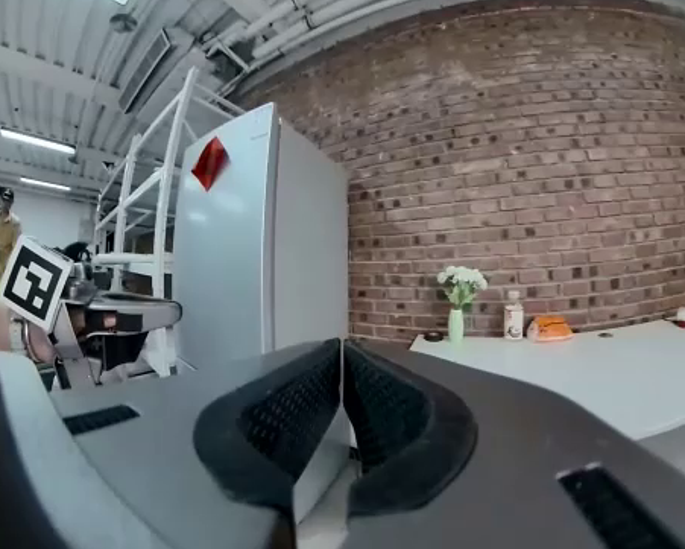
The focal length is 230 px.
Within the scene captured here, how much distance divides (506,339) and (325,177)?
3.068 feet

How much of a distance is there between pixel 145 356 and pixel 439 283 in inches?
55.63

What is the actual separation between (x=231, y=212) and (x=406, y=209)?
71.9 cm

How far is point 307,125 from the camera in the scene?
3.930 ft

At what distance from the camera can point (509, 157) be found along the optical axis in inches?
29.06

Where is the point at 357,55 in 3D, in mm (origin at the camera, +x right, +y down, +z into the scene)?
(94, -1314, 1005)

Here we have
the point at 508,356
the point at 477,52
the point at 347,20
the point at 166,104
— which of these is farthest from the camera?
the point at 166,104

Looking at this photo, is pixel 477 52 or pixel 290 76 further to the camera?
pixel 290 76

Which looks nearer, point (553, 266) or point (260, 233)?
point (260, 233)

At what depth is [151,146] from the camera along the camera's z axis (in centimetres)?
116.8

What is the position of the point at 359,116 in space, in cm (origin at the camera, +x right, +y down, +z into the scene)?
(9.1, -83.8, 103.7)

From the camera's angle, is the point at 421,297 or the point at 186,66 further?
the point at 186,66

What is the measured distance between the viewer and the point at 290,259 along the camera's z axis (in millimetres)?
664

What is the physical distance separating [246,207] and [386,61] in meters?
1.176

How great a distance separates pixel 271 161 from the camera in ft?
1.821

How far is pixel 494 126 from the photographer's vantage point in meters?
0.746

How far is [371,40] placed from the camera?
3.127 feet

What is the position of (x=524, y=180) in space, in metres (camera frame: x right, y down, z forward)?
(0.740, -0.349, 0.724)

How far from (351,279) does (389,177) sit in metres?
0.522

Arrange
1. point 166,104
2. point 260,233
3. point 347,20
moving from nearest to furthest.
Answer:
point 260,233
point 347,20
point 166,104

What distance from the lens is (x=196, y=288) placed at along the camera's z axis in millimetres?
697

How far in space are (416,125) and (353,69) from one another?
1.989 feet

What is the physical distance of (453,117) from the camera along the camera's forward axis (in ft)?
2.696
